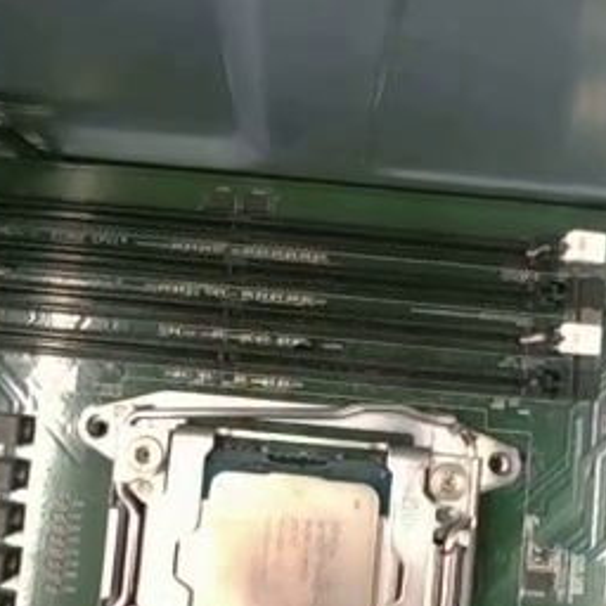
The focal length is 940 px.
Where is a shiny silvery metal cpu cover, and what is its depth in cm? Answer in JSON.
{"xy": [129, 569], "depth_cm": 21.1}
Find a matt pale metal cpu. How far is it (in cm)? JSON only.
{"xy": [292, 548], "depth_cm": 20.9}
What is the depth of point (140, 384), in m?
0.22
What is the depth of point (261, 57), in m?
0.16
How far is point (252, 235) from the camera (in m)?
0.22
